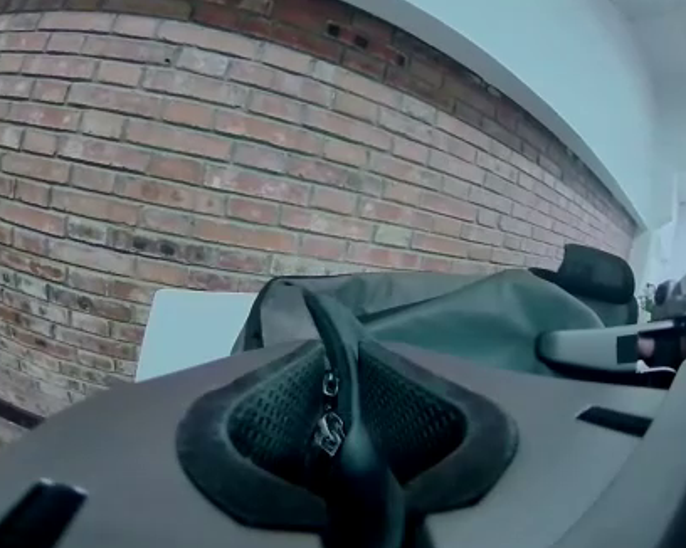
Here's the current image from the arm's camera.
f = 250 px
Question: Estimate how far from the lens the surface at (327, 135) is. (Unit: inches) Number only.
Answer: 19.9

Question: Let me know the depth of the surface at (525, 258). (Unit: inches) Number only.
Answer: 35.9

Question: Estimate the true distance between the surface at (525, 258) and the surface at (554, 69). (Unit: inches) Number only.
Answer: 28.0

